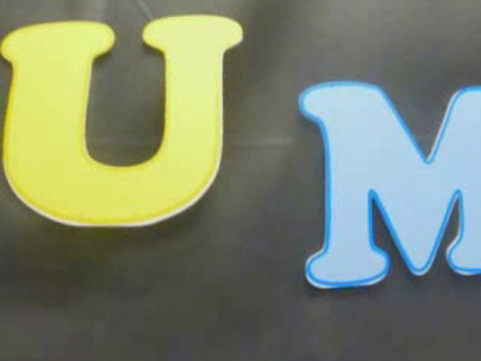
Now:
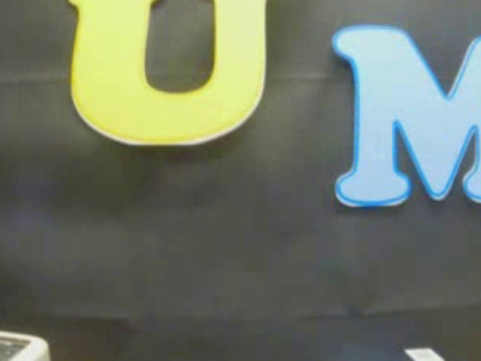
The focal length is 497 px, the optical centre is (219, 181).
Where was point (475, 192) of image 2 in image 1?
[460, 263]
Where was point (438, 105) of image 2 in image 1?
[417, 169]
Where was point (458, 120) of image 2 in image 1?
[439, 186]
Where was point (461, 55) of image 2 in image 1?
[441, 111]
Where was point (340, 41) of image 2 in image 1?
[307, 100]
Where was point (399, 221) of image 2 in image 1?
[377, 301]
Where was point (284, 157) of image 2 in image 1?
[245, 236]
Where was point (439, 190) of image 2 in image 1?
[421, 265]
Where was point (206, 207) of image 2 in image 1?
[158, 294]
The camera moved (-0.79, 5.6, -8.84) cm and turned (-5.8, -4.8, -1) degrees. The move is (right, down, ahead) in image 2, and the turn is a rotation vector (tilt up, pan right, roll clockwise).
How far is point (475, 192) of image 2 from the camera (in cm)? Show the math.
Same point in image 1: (460, 263)
Lens distortion: too large to triangulate
Estimated depth ≈ 72.1 cm
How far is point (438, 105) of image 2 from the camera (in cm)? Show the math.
Same point in image 1: (417, 169)
Lens distortion: too large to triangulate
Estimated depth ≈ 73.6 cm
